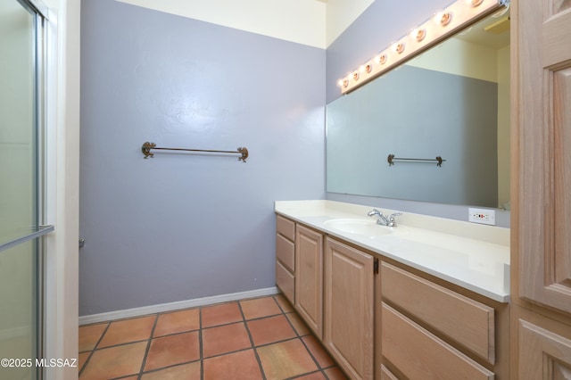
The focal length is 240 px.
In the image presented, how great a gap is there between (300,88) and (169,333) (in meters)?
2.32

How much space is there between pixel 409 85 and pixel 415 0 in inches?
19.2

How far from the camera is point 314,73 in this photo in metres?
2.37

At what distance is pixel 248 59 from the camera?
2.14 metres

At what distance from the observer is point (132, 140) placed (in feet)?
6.03

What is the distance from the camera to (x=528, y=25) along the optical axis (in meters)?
0.54

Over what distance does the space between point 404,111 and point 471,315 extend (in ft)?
4.30

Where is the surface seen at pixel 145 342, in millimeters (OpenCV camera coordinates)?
(-934, 1017, 1575)

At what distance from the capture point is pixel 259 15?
2.17 metres

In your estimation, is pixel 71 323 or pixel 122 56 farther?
pixel 122 56

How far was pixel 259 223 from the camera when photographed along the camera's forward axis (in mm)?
2191

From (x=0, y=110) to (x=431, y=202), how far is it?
2098 millimetres

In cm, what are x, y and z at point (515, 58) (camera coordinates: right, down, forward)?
(56, -32, 57)

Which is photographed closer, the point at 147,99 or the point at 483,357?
the point at 483,357

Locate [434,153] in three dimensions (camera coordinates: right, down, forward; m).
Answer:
(0.87, -0.21, 1.37)

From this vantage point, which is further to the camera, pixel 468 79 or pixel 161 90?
pixel 161 90

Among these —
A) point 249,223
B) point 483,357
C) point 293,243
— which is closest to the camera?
point 483,357

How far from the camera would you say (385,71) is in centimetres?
169

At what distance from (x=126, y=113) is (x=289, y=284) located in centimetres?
185

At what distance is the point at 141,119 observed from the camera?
1.85 m

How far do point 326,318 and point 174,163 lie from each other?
1609 mm

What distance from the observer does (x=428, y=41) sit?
1360mm

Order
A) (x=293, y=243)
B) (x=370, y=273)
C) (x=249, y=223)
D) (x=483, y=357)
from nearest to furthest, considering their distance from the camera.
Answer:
(x=483, y=357), (x=370, y=273), (x=293, y=243), (x=249, y=223)
